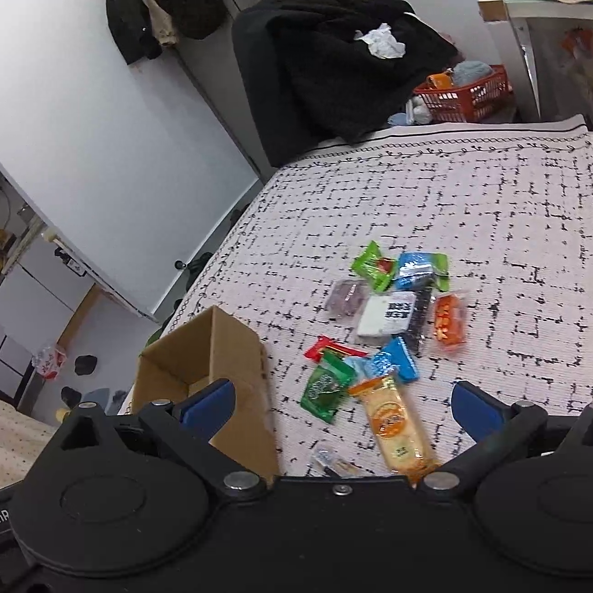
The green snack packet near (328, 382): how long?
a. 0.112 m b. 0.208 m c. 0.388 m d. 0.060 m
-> d. 0.060 m
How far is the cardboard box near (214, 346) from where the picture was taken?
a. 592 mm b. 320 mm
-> b. 320 mm
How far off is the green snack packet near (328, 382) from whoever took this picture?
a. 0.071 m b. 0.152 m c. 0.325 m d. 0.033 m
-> c. 0.325 m
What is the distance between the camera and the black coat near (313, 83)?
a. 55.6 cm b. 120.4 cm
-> a. 55.6 cm
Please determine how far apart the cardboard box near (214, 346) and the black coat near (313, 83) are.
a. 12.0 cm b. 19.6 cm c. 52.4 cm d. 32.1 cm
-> c. 52.4 cm
